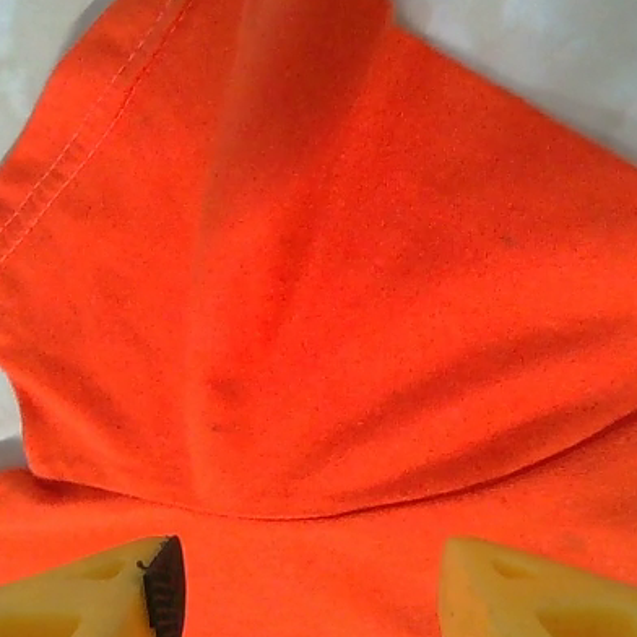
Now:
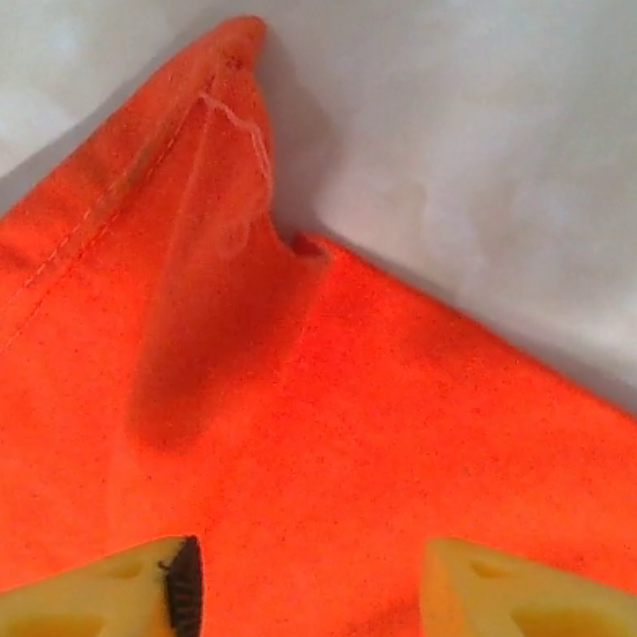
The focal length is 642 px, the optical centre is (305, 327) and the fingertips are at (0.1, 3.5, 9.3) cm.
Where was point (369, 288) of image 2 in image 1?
[428, 72]
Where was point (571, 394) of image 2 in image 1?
[600, 165]
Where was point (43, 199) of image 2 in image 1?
out of view
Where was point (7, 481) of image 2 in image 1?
[102, 265]
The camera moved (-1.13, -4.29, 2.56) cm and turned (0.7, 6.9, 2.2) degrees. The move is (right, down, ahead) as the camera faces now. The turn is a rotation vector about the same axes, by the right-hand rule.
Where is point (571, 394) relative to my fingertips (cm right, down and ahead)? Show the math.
In image 1: (600, 165)
Lens distortion: small
Without the rotation = (600, 165) rotated by (-0.7, -6.9, -2.2) degrees = (504, 171)
Disparity in y = 171 - 394 = -223 px
Pixels from centre = 171 - 327 = -156 px
Depth = (focal length × move down - pixels from centre × move ahead) / disparity = (642 × (-4.29) - (-156) × 2.56) / (-223) = (-2754.18 - (-399.36)) / (-223) = -2354.82 / (-223) = 10.6 cm
Right of the camera = (x - centre x) × depth / focal length = (571 - 305) × 10.6 / 642 = 4.4 cm
Down from the camera = (y - centre y) × depth / focal length = (394 - 327) × 10.6 / 642 = 1.1 cm
From the fingertips = (right, down, depth) - fingertips = (4.4, 1.1, 10.6) - (0.1, 3.5, 9.3) = (4.3, -2.4, 1.3) cm
Is that point where the fingertips would close? no
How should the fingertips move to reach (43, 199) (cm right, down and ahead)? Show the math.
In image 1: out of view, so can't triangulate
Estimated depth ≈ 12.4 cm
Right of the camera = (x - centre x) × depth / focal length = (43 - 305) × 12.4 / 642 = -5.1 cm
Down from the camera = (y - centre y) × depth / focal length = (199 - 327) × 12.4 / 642 = -2.5 cm
From the fingertips = (right, down, depth) - fingertips = (-5.1, -2.5, 12.4) - (0.1, 3.5, 9.3) = (-5.2, -6.0, 3.1) cm
Is that point where the fingertips would close? no
